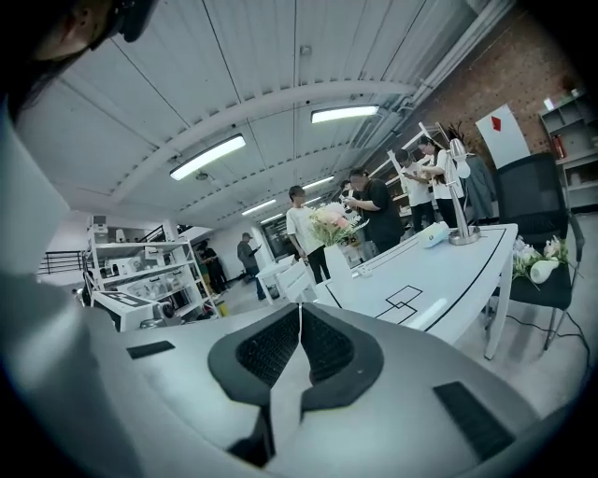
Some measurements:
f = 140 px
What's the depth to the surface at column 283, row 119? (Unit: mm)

1905 mm

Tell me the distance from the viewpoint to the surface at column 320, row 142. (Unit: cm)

293.1 cm

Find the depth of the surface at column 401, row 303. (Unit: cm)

31.7 cm

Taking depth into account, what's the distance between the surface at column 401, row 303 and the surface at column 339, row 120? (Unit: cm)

322.7 cm

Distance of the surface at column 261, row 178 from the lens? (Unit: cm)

355.0 cm

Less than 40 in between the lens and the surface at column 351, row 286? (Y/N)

Y

